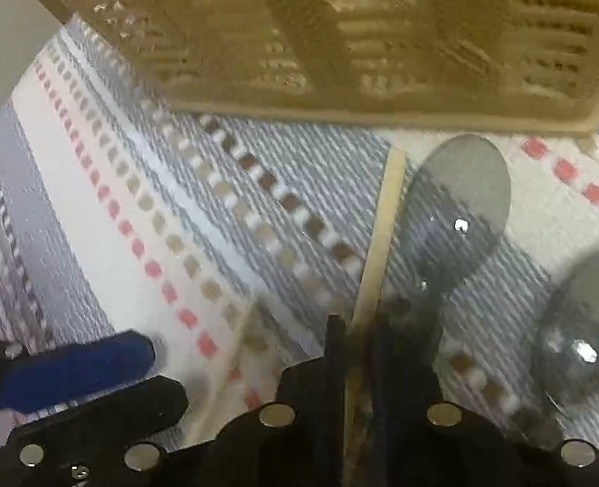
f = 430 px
How much farther from the viewer is the point at (61, 143) than the point at (103, 399)?
Answer: 8.6 cm
How much farther from the viewer is the point at (213, 157) than the point at (366, 109)?
Answer: 2.2 cm
How much farther from the viewer is the point at (350, 233) than the point at (461, 464)?
Answer: 6.4 cm
What's the range from the camera to the point at (161, 358)?
Answer: 14.4 cm
Can you measure the point at (61, 143) to the point at (161, 358)?
Answer: 13.2 cm
